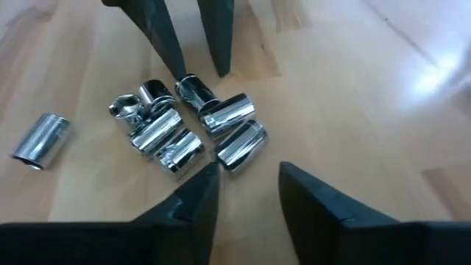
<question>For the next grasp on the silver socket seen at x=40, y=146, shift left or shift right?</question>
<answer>left</answer>
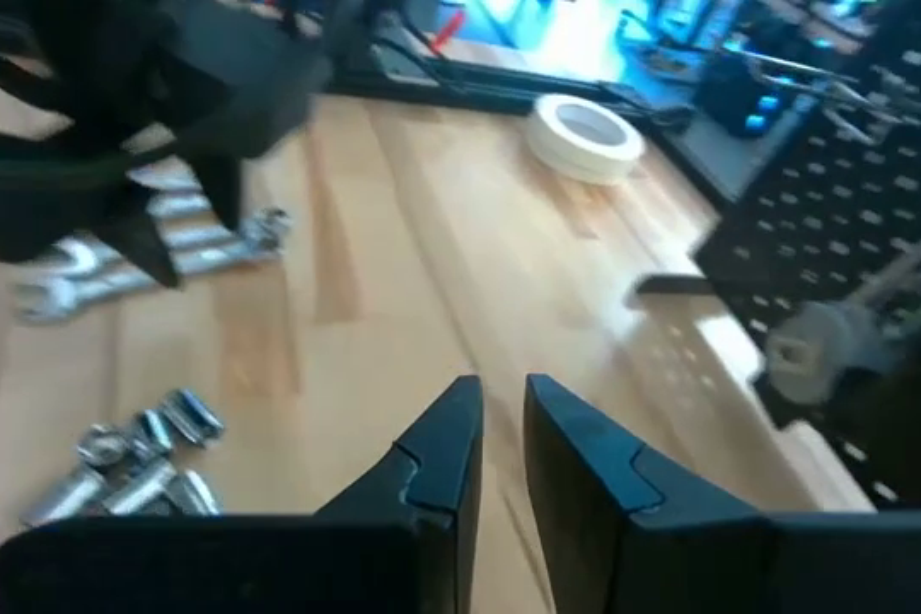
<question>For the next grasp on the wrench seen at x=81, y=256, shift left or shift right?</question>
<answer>left</answer>
